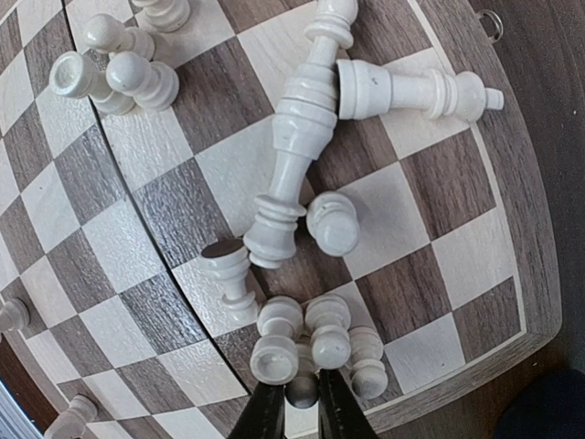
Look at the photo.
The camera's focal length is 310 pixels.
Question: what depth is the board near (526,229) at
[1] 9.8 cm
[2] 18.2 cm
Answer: [1] 9.8 cm

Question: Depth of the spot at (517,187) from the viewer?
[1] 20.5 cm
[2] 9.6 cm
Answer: [2] 9.6 cm

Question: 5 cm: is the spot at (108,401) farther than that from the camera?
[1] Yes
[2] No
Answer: [1] Yes

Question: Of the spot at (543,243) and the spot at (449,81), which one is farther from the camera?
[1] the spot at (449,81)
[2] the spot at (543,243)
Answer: [2] the spot at (543,243)

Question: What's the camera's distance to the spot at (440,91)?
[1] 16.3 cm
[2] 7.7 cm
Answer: [2] 7.7 cm

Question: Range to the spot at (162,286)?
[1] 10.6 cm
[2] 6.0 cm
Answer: [1] 10.6 cm

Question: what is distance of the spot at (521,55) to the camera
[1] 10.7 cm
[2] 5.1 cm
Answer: [1] 10.7 cm

